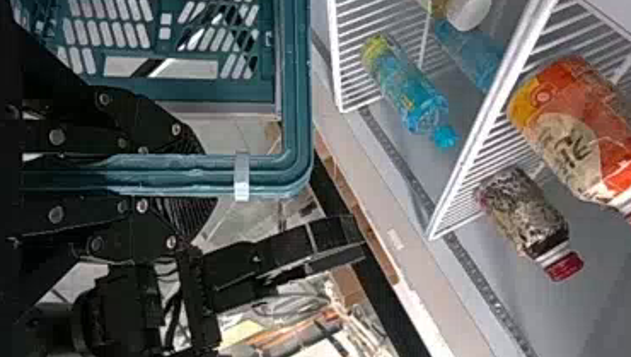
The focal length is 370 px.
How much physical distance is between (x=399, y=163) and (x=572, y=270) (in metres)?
0.324

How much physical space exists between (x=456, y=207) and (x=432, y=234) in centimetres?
5.5

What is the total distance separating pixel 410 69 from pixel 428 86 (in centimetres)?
4.2

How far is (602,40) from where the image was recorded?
28.0 cm

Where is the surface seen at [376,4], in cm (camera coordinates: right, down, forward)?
(9.0, -25.9, 54.3)

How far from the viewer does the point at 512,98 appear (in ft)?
0.933

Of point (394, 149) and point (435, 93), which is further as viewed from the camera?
point (394, 149)

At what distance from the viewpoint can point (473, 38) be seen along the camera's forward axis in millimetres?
564

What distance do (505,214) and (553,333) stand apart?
222 mm

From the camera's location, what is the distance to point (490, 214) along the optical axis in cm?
44.1

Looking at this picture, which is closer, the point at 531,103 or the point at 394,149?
the point at 531,103

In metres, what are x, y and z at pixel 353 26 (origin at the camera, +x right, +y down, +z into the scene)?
(0.059, -0.231, 0.559)

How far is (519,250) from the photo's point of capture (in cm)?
41.5

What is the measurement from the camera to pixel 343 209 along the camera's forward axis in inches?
24.55

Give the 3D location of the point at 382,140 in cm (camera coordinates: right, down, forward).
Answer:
(12.5, -7.0, 68.0)

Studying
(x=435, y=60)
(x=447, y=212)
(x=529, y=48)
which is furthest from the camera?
(x=435, y=60)

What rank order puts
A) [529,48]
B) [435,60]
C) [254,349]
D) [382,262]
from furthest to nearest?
[254,349], [435,60], [382,262], [529,48]

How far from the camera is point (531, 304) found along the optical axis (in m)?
0.518

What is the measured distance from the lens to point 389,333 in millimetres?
531

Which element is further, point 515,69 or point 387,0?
point 387,0

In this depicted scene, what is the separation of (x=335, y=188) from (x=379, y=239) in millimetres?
116

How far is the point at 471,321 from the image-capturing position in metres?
0.517

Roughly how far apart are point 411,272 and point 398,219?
3.51 inches
